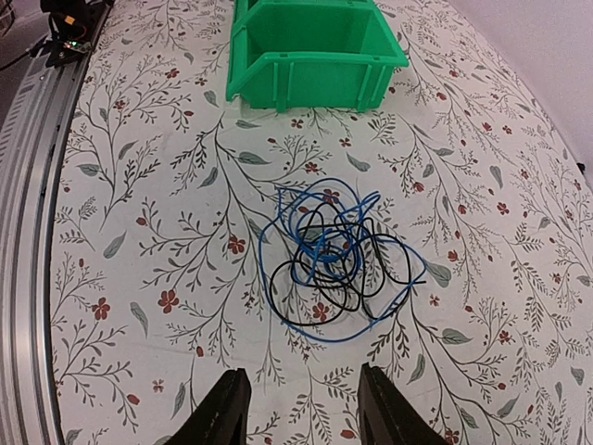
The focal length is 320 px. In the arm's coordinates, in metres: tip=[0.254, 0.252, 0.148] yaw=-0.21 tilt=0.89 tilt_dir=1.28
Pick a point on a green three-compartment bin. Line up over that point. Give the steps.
Green three-compartment bin: pixel (303, 53)
Where the gripper would land: (283, 370)
Gap right in the picture: about 0.014 m
Gap up in the picture: about 0.256 m
Picture right, in the arm's axes = (cos(yaw), sin(yaw)) = (cos(-0.21), sin(-0.21)) = (0.978, -0.208)
Picture up, in the arm's axes = (-sin(yaw), cos(yaw)) = (0.208, 0.978)
Move = gap right * picture right + gap up * picture up = 0.014 * (0.978, -0.208) + 0.256 * (0.208, 0.978) = (0.067, 0.247) m
Goal = tip + move = (0.254, 0.252) + (0.067, 0.247) = (0.321, 0.499) m
Length of the move = sqrt(0.067^2 + 0.247^2) = 0.256 m
Lined up before moving (within 0.02 m)? 0.256 >= 0.02, so no
